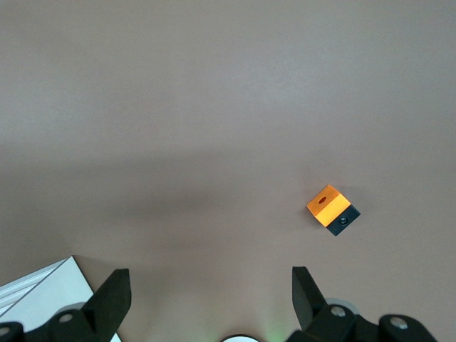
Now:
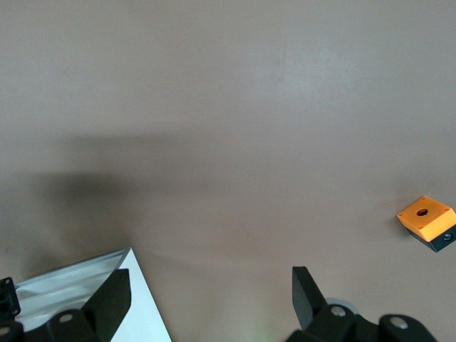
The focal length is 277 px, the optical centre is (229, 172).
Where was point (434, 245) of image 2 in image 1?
[332, 229]
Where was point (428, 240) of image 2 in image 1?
[325, 225]
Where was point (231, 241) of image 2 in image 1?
[158, 242]
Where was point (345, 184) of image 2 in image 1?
[252, 181]
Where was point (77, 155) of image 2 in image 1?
[17, 179]
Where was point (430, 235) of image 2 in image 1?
[325, 220]
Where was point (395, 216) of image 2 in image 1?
[305, 206]
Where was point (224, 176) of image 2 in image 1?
[142, 184]
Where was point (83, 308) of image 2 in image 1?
on the gripper
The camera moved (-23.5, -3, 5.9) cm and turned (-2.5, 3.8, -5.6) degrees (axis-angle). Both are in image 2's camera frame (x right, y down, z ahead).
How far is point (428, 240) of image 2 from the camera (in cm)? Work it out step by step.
Match in image 1: (325, 225)
Lens distortion: small
Without the rotation = (325, 225) rotated by (2.5, -3.8, 5.6) degrees = (299, 220)
Disparity in x = 299 - 428 = -129 px
Pixels from centre = 299 - 229 = 70 px
Depth = (focal length × move right - pixels from centre × move ahead) / disparity = (277 × (-23.5) - 70 × 5.9) / (-129) = (-6509.5 - 413) / (-129) = -6922.5 / (-129) = 53.7 cm
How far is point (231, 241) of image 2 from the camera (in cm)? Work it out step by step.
Match in image 1: (158, 242)
Lens distortion: small
Without the rotation = (158, 242) rotated by (2.5, -3.8, 5.6) degrees = (133, 222)
Disparity in x = 133 - 231 = -98 px
Pixels from centre = 133 - 229 = -96 px
Depth = (focal length × move right - pixels from centre × move ahead) / disparity = (277 × (-23.5) - (-96) × 5.9) / (-98) = (-6509.5 - (-566.4)) / (-98) = -5943.1 / (-98) = 60.6 cm
